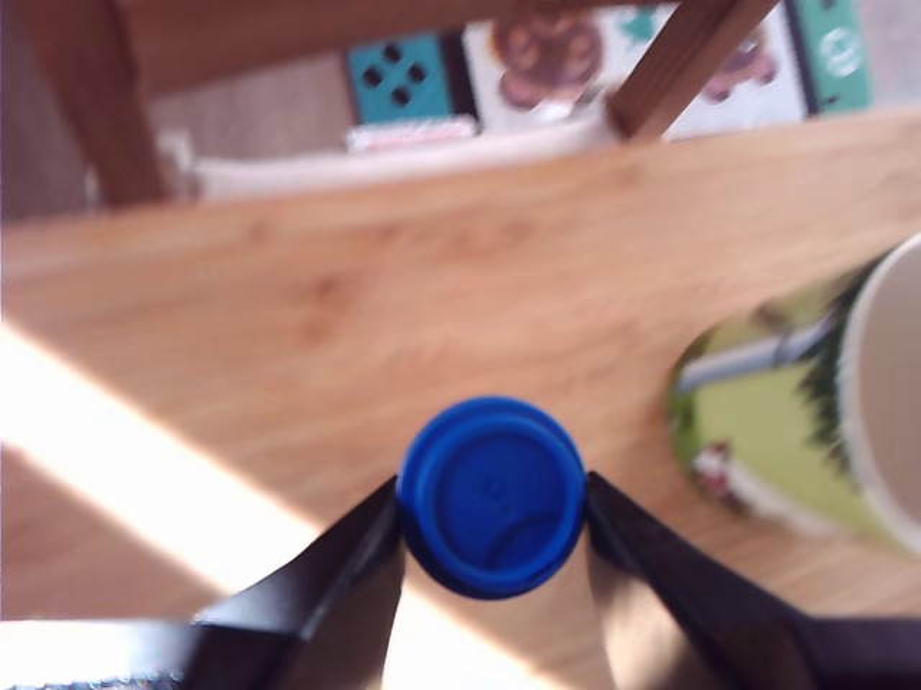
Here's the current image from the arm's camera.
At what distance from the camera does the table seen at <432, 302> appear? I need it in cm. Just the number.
20.6
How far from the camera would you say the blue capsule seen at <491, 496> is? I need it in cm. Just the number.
11.3
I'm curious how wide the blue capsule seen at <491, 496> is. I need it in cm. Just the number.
3.3
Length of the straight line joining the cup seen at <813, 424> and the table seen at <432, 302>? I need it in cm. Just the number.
11.1
